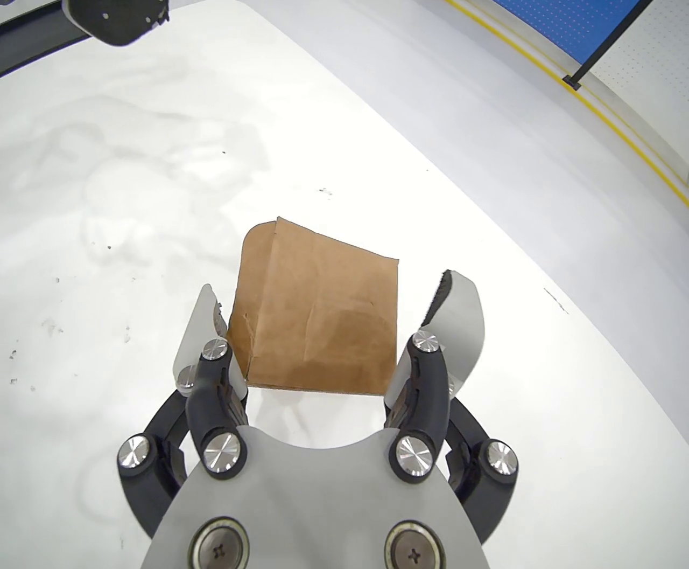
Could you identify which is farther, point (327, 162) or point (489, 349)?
point (327, 162)

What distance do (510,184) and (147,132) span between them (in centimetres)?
147.5

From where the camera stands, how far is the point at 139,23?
128 millimetres

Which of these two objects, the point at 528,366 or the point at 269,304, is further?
the point at 528,366

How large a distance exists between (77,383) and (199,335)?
0.176 metres

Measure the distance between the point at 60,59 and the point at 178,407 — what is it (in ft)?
1.610

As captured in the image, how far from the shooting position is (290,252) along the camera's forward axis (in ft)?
0.398

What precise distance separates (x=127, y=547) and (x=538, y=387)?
0.346 meters

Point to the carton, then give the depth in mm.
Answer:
[318, 319], 116 mm

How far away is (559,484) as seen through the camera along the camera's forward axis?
197 millimetres

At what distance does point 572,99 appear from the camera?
1.534 meters

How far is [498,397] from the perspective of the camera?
8.55 inches

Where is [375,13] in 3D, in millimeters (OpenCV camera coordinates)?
(342, -1733, 1574)

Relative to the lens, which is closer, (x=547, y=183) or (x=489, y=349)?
(x=489, y=349)

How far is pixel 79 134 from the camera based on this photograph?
26.2 cm

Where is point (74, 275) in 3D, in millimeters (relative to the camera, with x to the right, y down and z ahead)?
(-210, -2, 213)

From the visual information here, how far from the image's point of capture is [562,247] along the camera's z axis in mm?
1124

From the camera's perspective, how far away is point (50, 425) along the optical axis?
0.576ft
